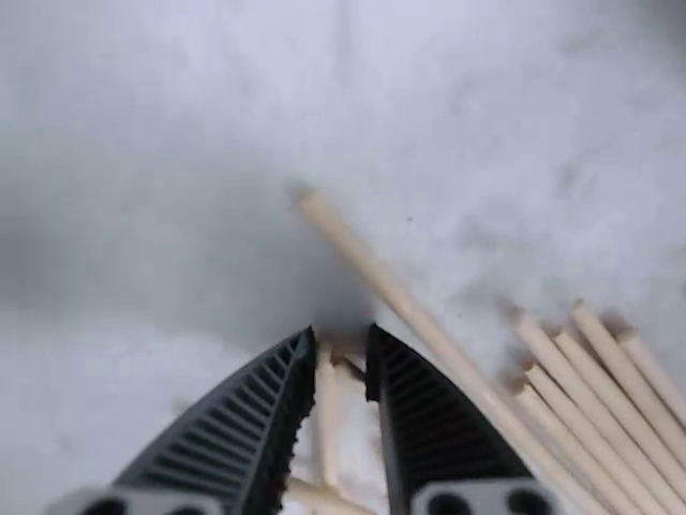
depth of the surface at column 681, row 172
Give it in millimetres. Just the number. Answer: 107
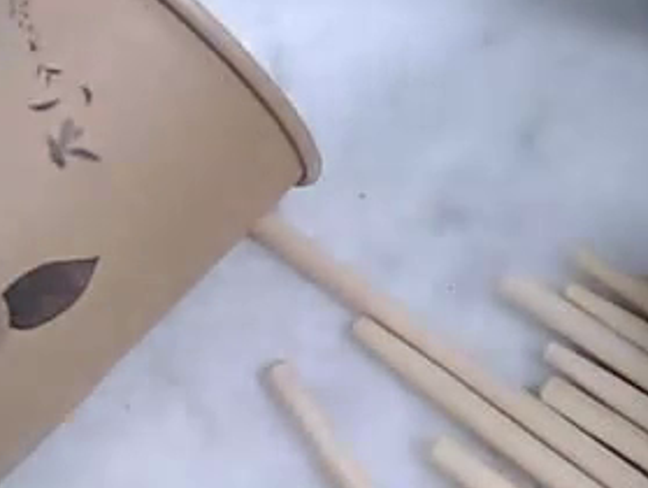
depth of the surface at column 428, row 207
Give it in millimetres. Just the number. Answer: 183
